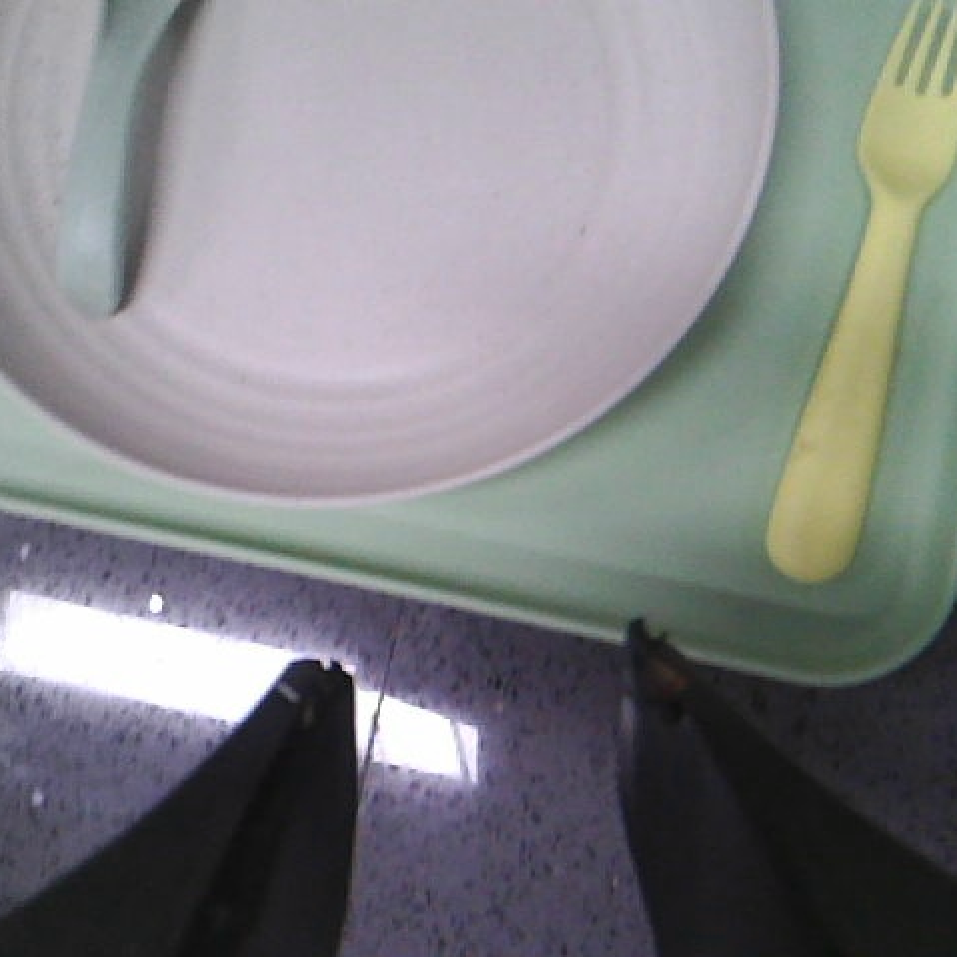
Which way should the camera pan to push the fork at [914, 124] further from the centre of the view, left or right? Left
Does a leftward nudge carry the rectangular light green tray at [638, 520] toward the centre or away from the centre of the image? Toward the centre
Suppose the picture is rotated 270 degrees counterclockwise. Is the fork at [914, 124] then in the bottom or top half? Bottom
